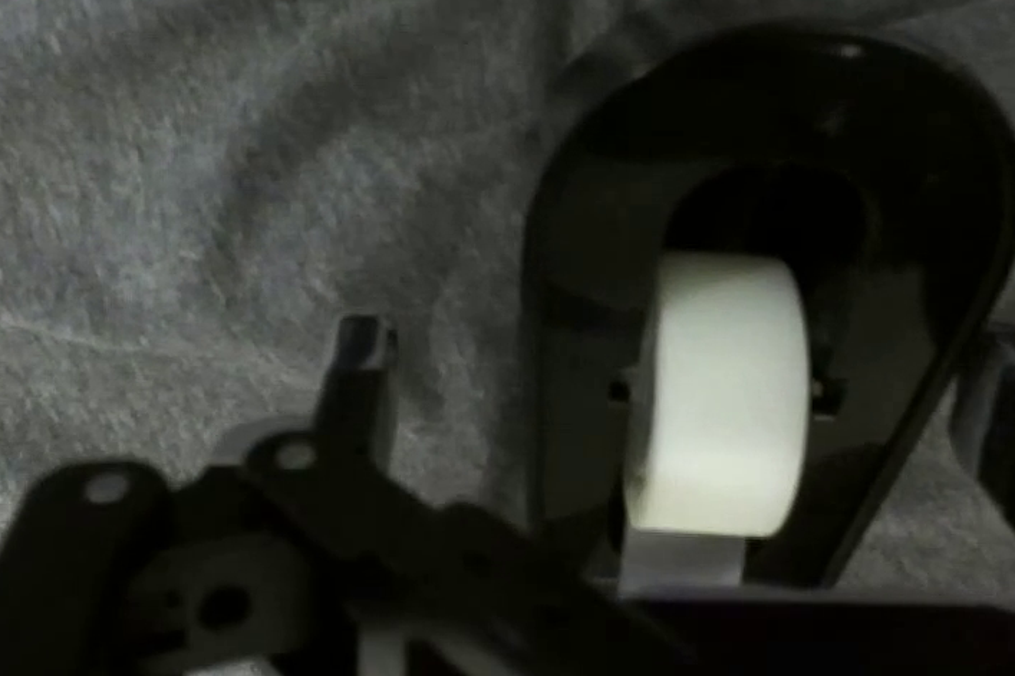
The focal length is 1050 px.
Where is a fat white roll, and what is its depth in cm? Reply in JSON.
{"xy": [725, 398], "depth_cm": 14.0}
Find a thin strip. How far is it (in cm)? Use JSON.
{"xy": [685, 563], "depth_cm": 16.1}
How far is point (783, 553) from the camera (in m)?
0.164
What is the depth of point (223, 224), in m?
0.204
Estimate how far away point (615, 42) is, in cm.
18.3
